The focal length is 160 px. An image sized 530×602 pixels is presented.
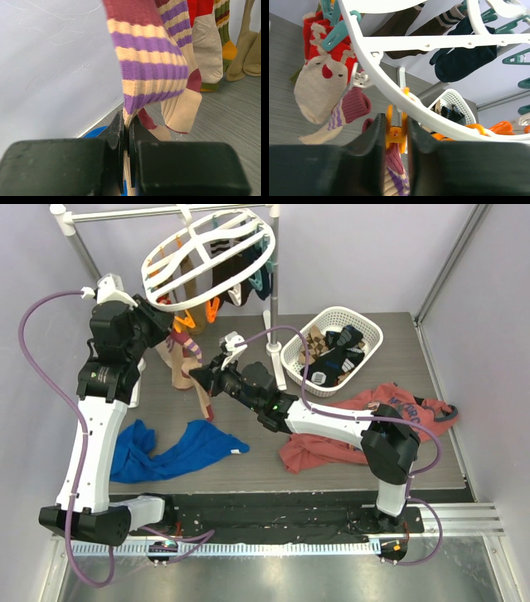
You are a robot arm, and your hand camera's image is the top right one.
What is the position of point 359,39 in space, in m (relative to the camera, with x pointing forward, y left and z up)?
(0.139, 0.036, 0.051)

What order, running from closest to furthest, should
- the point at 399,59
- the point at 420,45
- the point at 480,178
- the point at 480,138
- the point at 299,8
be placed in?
1. the point at 480,178
2. the point at 480,138
3. the point at 420,45
4. the point at 299,8
5. the point at 399,59

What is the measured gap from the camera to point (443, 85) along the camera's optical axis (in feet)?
1.60

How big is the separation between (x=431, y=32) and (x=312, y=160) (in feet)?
1.50

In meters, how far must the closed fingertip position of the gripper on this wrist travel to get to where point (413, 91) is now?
0.60

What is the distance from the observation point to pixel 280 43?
0.50 metres

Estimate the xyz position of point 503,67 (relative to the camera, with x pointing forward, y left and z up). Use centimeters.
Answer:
(68.0, -44.7, 13.6)

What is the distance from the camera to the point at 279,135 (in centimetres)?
41.7

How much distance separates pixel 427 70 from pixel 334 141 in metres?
0.49

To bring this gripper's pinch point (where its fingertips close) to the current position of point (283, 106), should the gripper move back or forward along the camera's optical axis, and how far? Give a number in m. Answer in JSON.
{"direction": "forward", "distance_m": 0.296}

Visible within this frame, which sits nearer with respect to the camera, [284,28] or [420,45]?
[420,45]

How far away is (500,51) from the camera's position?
35.5 cm

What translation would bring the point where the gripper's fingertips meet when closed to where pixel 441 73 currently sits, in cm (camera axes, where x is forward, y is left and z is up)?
(28.1, -11.6, 8.7)

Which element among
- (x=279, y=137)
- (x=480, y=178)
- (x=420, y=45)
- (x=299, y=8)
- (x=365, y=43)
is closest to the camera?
(x=480, y=178)

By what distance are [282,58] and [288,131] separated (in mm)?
230

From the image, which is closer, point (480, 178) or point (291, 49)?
point (480, 178)

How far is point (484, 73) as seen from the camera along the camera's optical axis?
2.383 feet

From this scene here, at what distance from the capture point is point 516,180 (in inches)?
1.18

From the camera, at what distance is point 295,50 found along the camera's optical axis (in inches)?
20.43

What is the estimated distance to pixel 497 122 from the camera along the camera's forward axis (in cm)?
91.3

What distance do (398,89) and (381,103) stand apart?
0.51 m

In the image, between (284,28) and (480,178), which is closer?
(480,178)

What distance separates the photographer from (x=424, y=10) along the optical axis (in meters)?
0.50

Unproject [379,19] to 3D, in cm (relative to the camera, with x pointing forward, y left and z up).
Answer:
(52.0, 6.6, 26.1)

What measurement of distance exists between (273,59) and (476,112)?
1003 millimetres

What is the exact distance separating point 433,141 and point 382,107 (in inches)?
21.37

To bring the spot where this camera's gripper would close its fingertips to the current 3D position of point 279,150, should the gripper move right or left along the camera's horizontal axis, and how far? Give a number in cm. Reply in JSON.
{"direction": "left", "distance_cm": 2.2}
